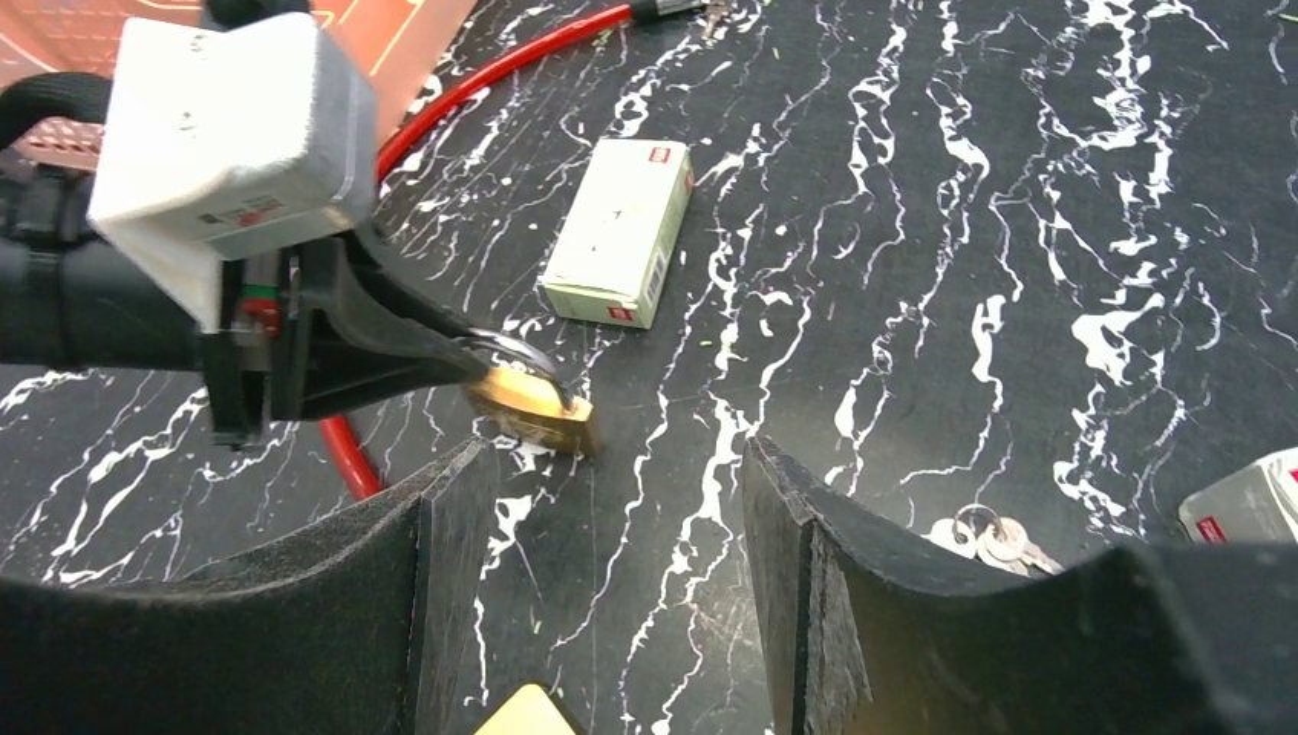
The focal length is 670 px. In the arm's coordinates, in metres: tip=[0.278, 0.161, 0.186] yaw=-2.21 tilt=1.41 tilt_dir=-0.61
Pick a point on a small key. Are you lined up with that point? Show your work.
Small key: at (957, 529)
Going straight down, the gripper lands at: (705, 608)
Error right in the picture ≈ 0.115 m
Error up in the picture ≈ 0.028 m
Picture right, in the arm's axes = (cos(yaw), sin(yaw)) = (cos(-2.21), sin(-2.21)) = (-0.597, -0.803)
Picture up, in the arm's axes = (-sin(yaw), cos(yaw)) = (0.803, -0.597)
Move = error right × picture right + error up × picture up = 0.115 × (-0.597, -0.803) + 0.028 × (0.803, -0.597) = (-0.046, -0.109) m
Goal = tip + move = (0.278, 0.161) + (-0.046, -0.109) = (0.232, 0.052) m
Length of the move = √((-0.046)² + (-0.109)²) = 0.118 m
Lined up (within 0.02 m)? 0.118 ≥ 0.02, so no
